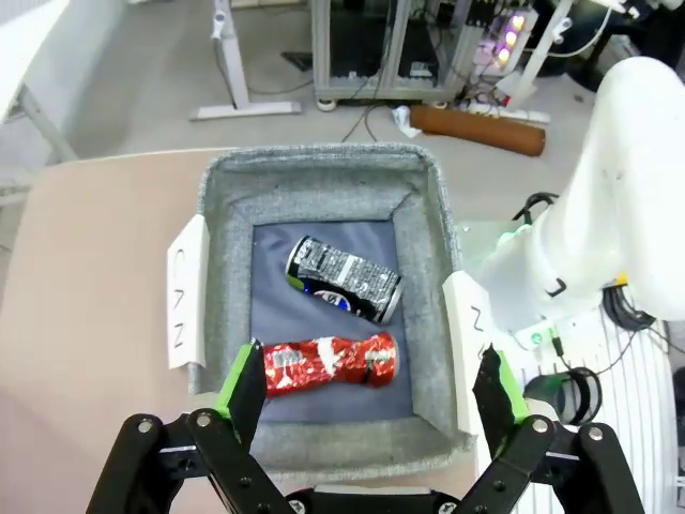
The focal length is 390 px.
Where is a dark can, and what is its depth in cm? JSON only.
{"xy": [355, 284], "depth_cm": 35.5}
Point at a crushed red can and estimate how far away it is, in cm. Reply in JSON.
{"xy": [303, 364], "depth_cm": 33.2}
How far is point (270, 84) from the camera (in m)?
1.688
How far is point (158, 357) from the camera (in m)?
0.380
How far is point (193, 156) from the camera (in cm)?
46.6
